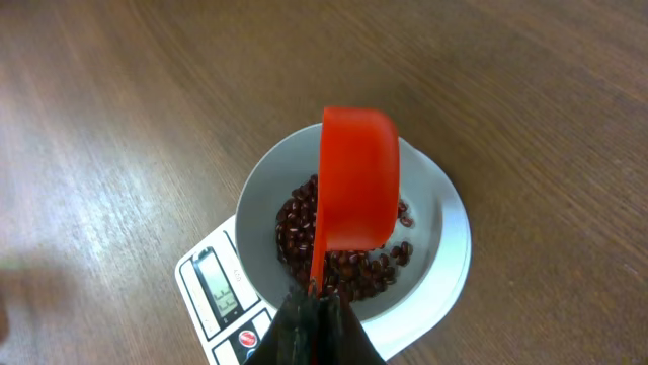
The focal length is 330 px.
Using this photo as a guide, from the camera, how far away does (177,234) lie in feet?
1.02

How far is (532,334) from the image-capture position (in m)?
0.21

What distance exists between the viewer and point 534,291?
221 millimetres

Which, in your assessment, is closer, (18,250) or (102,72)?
(18,250)

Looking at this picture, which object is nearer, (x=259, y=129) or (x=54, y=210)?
(x=259, y=129)

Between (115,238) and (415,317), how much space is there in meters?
0.30

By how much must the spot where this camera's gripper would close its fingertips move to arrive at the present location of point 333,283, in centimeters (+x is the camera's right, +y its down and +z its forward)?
(0.8, 3.0, 11.6)

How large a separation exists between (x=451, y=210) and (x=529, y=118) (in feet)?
0.40

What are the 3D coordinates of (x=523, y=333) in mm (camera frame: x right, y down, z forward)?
(133, 99, 214)

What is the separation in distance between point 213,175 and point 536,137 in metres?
0.29

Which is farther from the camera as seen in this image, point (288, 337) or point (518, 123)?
point (518, 123)

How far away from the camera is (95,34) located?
1.549 ft

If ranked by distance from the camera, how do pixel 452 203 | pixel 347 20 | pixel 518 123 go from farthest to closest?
pixel 347 20 → pixel 518 123 → pixel 452 203

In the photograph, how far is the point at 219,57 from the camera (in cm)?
38.6

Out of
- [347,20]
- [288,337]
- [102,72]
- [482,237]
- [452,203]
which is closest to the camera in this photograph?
[288,337]

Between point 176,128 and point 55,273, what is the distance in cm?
19.3

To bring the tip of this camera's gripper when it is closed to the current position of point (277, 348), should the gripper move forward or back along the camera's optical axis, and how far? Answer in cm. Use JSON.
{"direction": "back", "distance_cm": 3.5}

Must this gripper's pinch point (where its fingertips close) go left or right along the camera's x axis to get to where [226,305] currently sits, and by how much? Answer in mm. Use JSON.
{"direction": "left", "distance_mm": 74}

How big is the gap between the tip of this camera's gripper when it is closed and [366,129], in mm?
56

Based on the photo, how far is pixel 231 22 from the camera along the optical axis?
1.318 ft

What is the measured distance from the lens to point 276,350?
0.06 meters

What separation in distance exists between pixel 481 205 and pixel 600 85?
138mm

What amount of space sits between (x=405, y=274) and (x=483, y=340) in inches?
3.04

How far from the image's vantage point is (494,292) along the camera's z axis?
22.7 cm

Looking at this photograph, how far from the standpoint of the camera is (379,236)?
108mm

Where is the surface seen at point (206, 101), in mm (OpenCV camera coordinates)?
(-128, -89, 365)

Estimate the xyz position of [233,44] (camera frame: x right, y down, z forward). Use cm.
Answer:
(-10.4, -16.3, 38.7)
